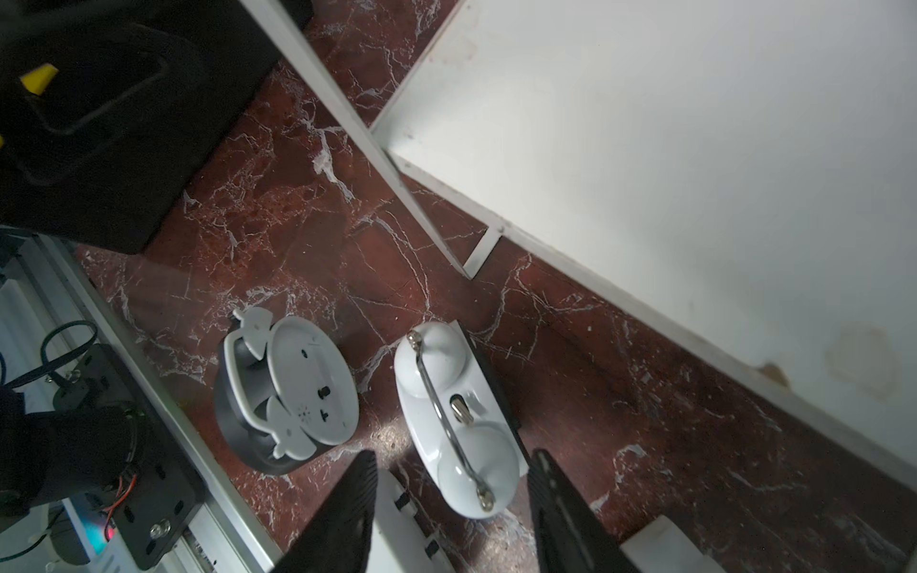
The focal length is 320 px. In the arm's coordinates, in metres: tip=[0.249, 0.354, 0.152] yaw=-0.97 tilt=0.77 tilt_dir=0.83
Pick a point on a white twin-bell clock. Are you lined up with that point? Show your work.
White twin-bell clock: at (457, 430)
Going straight down, the gripper lands at: (475, 440)
Offset right in the image ≈ -0.008 m
Offset up in the image ≈ 0.003 m
Image right, in the arm's axes = (cos(yaw), sin(yaw)) = (cos(-0.97), sin(-0.97)) = (0.565, -0.825)
Image up, in the arm's axes = (-sin(yaw), cos(yaw)) = (0.825, 0.565)
Move = offset right · image right + offset up · image up = -0.008 · (0.565, -0.825) + 0.003 · (0.825, 0.565) = (-0.002, 0.008) m
New position = tip + move = (0.249, 0.354) + (-0.002, 0.008) = (0.247, 0.362) m
Distance to move = √((-0.002)² + 0.008²) = 0.008 m
Lined up (within 0.02 m)? 0.008 < 0.02, so yes
